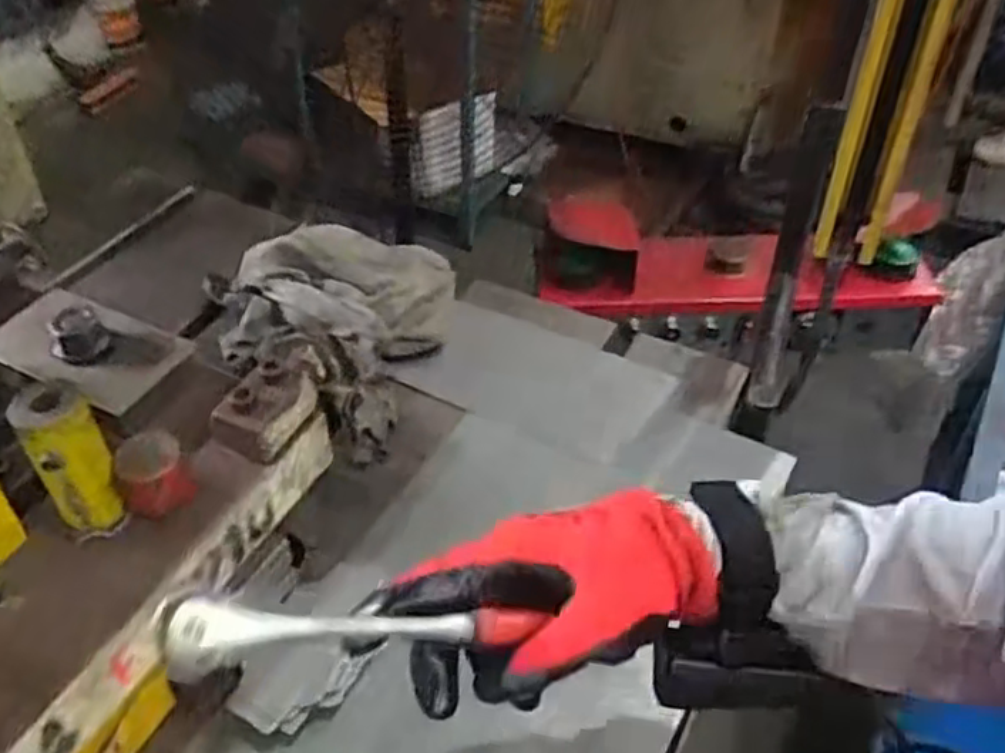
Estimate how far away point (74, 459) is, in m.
0.496
